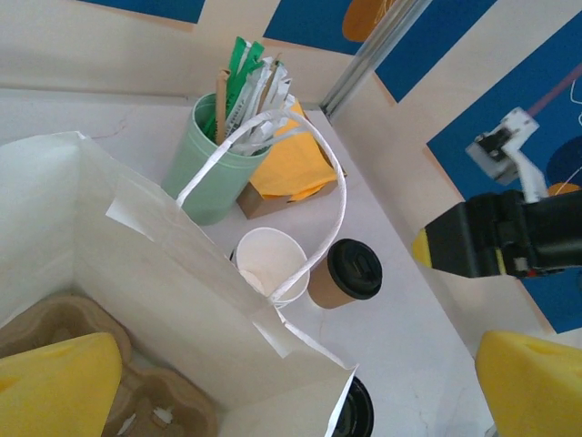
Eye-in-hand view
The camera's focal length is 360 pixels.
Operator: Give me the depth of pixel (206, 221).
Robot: Pixel (206, 221) sits about 51.4 cm away.
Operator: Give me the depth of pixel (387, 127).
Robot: Pixel (387, 127) sits about 80.0 cm away.
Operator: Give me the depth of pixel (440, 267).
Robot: Pixel (440, 267) sits about 29.0 cm away.
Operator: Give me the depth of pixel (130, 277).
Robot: Pixel (130, 277) sits about 29.1 cm away.
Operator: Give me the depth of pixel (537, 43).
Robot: Pixel (537, 43) sits about 57.2 cm away.
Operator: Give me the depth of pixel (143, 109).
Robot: Pixel (143, 109) sits about 57.6 cm away.
